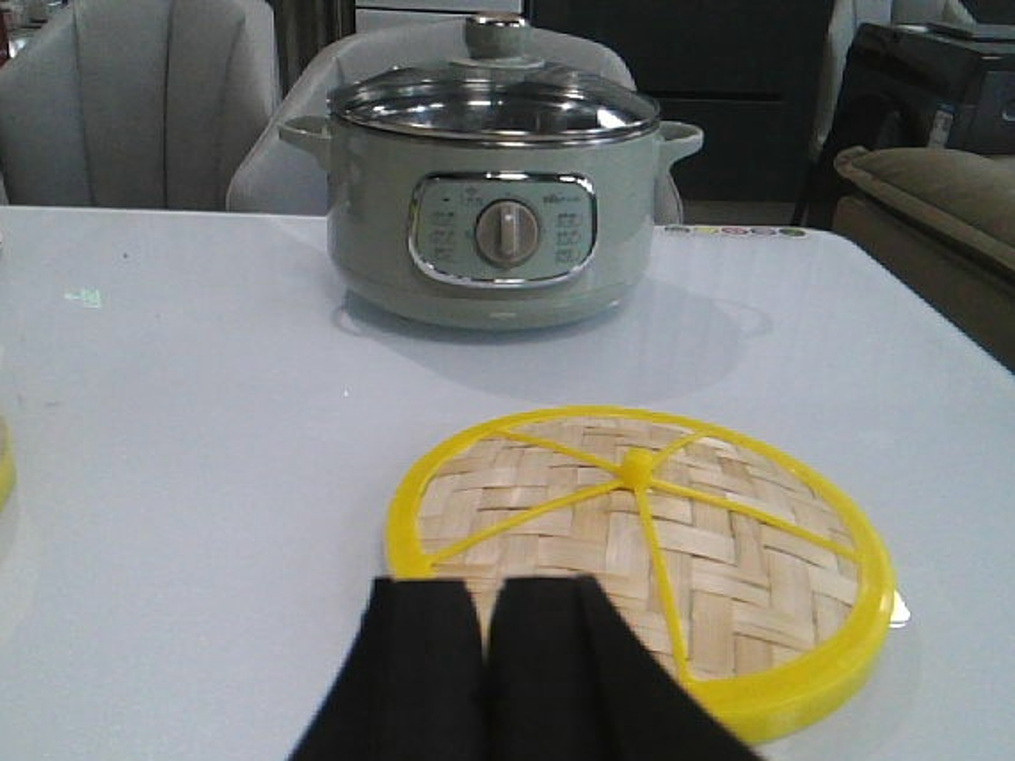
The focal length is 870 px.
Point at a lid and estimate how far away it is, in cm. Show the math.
Position in the image: (695, 536)
Endpoints: (426, 456), (882, 644)
Size in the image = sqrt((882 - 426)^2 + (644 - 456)^2) = 493 px
Real size: about 21.5 cm
Distance from the camera = focal length * real size / size in the image = 870 * 21.5 / 493 = 37.9 cm
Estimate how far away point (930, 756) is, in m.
0.312
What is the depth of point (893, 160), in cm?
152.1
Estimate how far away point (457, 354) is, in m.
0.591
